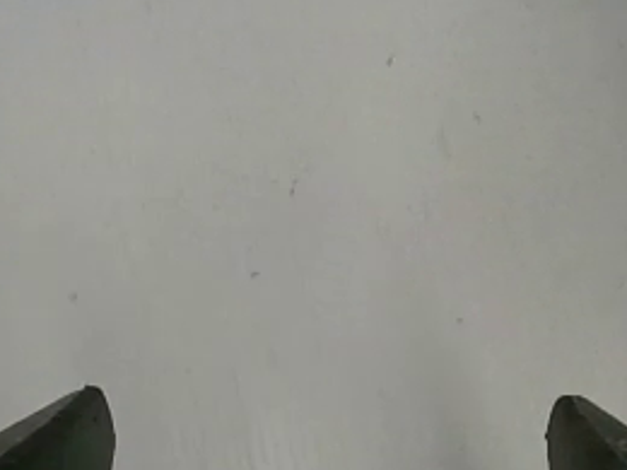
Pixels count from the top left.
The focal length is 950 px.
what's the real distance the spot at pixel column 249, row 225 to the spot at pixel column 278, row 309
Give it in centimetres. about 3.2 cm
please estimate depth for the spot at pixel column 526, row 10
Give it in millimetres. about 334 mm
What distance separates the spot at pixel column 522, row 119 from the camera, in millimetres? about 324 mm
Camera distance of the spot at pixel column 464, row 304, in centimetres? about 31.0 cm
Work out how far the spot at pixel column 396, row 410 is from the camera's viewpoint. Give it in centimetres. about 30.5 cm
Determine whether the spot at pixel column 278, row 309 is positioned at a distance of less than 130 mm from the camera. no
